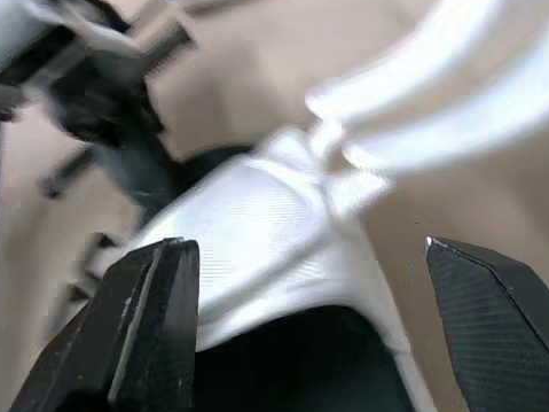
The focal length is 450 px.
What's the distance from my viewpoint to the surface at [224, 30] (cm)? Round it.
Roughly 35 centimetres.
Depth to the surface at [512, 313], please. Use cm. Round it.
I'd estimate 7 centimetres.
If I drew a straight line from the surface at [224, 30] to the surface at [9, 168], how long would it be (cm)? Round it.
~23 centimetres
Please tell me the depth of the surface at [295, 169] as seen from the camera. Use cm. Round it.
That's 17 centimetres.
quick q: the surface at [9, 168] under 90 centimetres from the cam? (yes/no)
yes
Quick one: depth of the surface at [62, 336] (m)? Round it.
0.06 metres, roughly.
